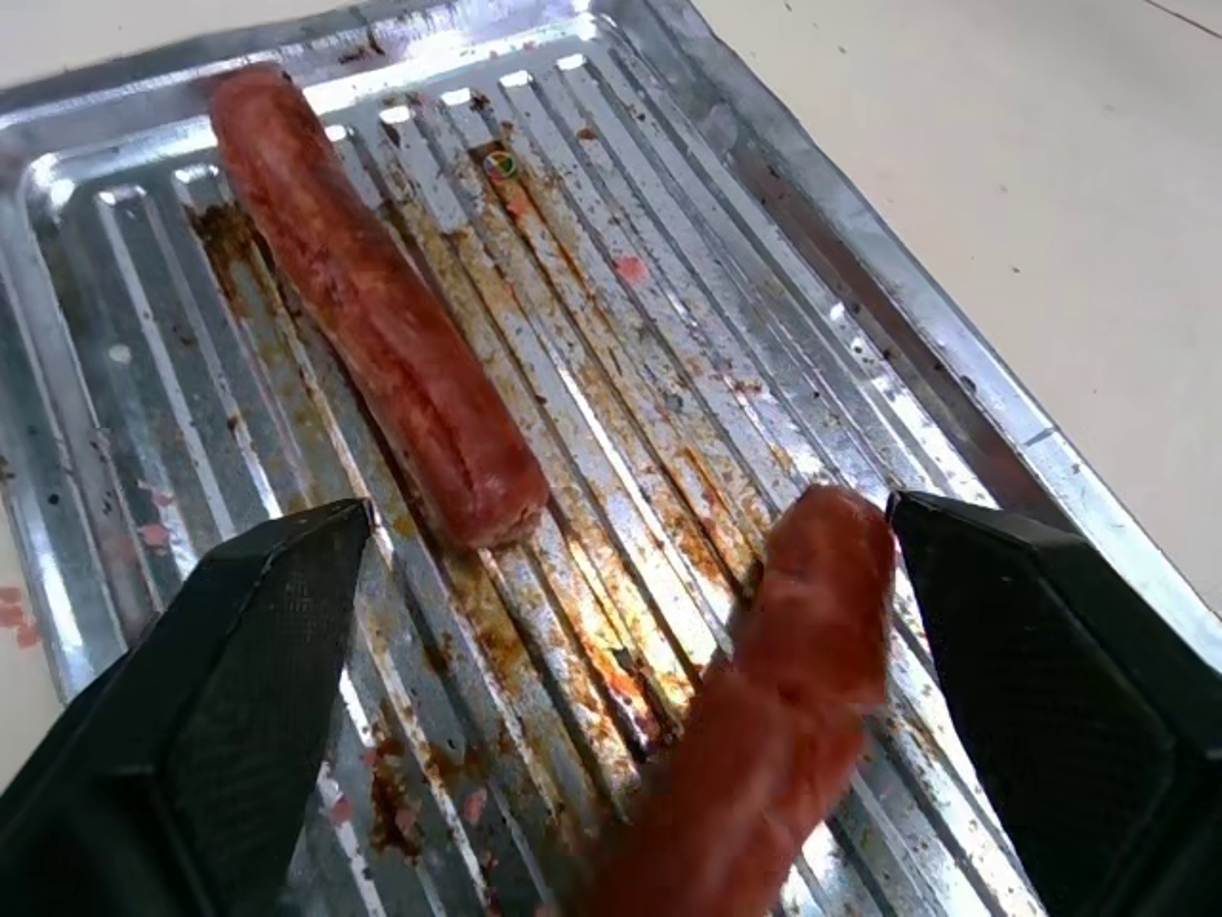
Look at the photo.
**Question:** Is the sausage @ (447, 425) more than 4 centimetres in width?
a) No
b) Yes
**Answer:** a) No

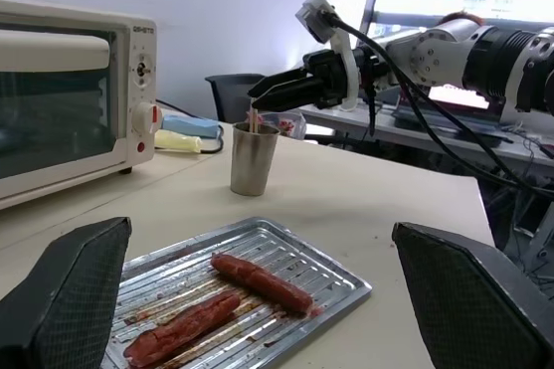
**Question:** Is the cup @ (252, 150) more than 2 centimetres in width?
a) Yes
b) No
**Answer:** a) Yes

